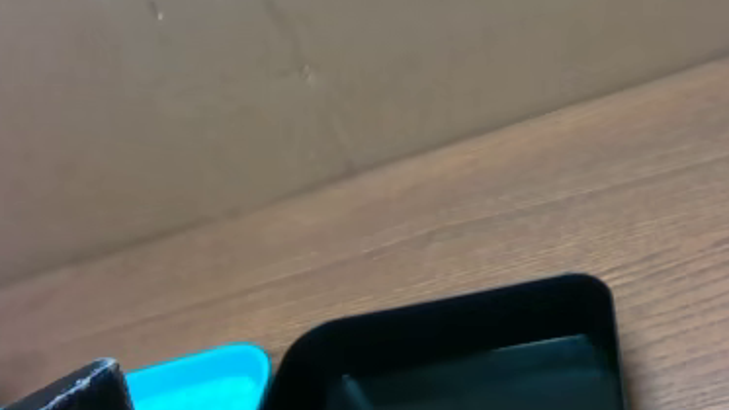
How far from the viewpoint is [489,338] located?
35.3 cm

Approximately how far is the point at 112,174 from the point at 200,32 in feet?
0.659

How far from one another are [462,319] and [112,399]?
27.2 centimetres

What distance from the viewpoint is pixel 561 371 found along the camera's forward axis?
0.326 metres

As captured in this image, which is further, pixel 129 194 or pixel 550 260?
pixel 129 194

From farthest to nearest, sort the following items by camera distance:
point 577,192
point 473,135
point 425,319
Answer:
point 473,135, point 577,192, point 425,319

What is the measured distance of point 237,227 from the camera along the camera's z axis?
67.0 cm

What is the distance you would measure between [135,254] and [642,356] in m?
0.569

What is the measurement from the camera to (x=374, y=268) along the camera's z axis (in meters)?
0.492

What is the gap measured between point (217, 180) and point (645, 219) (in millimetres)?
440

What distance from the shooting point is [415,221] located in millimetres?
527

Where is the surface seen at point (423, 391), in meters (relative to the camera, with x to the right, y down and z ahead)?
(0.034, 0.104, 0.361)

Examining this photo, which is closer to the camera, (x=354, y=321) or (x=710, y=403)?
(x=710, y=403)

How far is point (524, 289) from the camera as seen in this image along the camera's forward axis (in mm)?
332

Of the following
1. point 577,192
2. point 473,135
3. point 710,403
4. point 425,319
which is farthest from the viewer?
point 473,135

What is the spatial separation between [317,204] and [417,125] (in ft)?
0.413

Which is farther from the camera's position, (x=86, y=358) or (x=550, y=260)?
(x=86, y=358)

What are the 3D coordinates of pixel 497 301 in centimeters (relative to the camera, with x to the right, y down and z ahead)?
(7.2, 5.2, 34.0)

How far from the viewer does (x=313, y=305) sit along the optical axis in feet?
1.593

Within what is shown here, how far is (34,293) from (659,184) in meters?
0.668

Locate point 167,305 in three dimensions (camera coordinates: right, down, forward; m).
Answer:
(-0.172, 0.088, 0.590)

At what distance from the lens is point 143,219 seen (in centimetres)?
72.6

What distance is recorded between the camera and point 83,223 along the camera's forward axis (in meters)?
0.744
